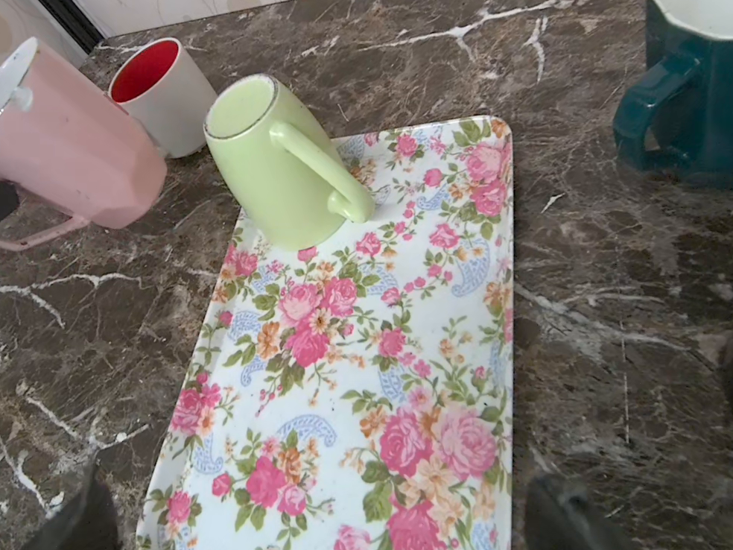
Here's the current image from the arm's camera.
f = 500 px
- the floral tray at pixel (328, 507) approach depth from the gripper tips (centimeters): 11.7
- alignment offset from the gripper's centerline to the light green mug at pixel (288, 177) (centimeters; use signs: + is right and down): -2.5, 3.7
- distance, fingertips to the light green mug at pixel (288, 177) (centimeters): 24.9
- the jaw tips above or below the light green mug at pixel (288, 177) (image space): below
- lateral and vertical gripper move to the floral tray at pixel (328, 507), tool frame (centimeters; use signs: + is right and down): 0.1, 16.6
